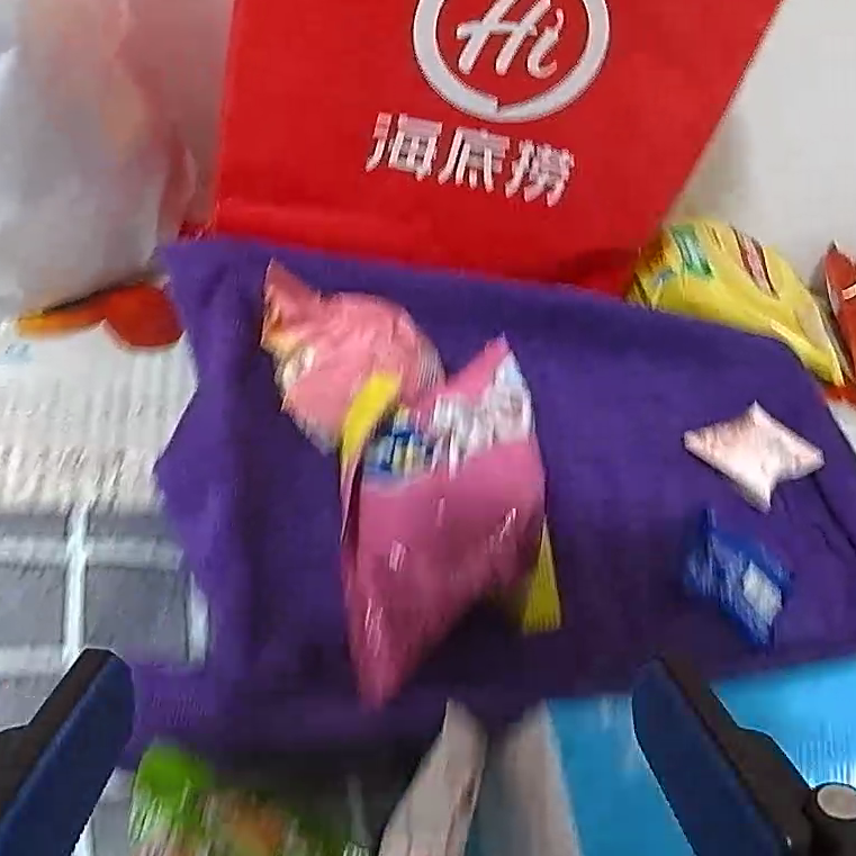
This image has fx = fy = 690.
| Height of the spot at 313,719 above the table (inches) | 1.3 |
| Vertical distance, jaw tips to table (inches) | 3.5 |
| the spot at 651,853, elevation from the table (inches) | 2.0 |
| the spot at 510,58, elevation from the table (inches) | 5.6 |
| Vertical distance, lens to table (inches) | 8.3 |
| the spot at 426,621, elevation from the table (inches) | 1.3 |
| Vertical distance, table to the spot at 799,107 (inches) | 6.0 |
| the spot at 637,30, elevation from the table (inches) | 6.8 |
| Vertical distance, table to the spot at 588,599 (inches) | 0.0 |
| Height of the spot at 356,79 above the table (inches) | 4.6 |
